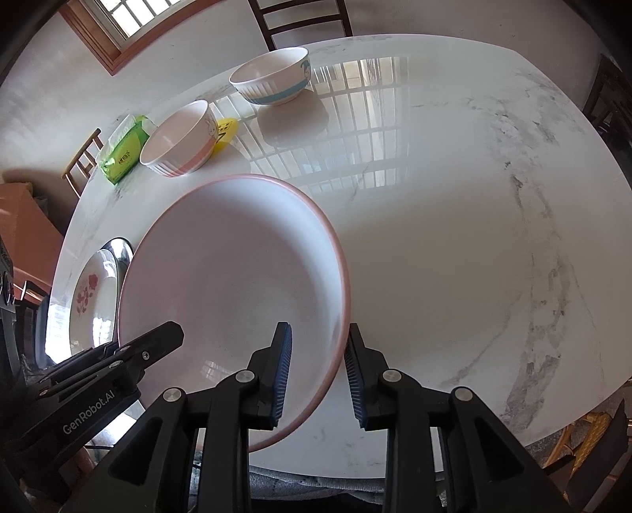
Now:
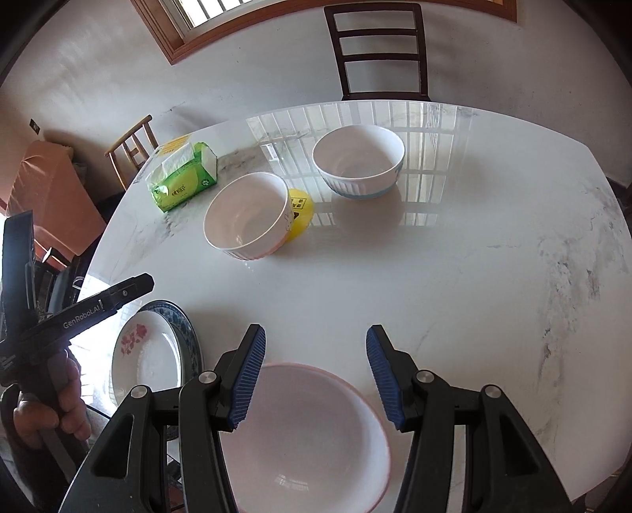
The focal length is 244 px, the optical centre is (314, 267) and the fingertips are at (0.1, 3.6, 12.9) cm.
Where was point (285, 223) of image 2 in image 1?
[207, 127]
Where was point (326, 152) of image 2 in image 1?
[242, 76]
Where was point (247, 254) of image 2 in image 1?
[175, 162]
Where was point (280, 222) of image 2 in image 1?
[201, 124]
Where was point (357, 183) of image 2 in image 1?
[266, 81]
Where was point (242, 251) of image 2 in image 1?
[169, 157]
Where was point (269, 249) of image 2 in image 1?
[195, 155]
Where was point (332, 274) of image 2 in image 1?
[255, 161]
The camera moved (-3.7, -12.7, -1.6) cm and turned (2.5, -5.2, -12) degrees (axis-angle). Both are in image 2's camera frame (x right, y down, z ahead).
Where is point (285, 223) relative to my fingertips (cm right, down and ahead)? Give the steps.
In image 1: (207, 127)
Lens distortion: too large to triangulate
Estimated depth ≈ 26.6 cm
Right of the camera ≈ -3.3 cm
Down from the camera ≈ -5.0 cm
From the fingertips = (right, down, depth) − fingertips = (-3.3, -5.0, 26.6) − (0.1, 3.6, 12.9) = (-3.4, -8.6, 13.7) cm
Between the fingers? no
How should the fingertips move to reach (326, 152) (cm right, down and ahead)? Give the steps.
In image 1: (242, 76)
Lens distortion: too large to triangulate
Estimated depth ≈ 30.0 cm
Right of the camera ≈ 1.5 cm
Down from the camera ≈ -15.5 cm
From the fingertips = (right, down, depth) − fingertips = (1.5, -15.5, 30.0) − (0.1, 3.6, 12.9) = (1.4, -19.1, 17.1) cm
Between the fingers? no
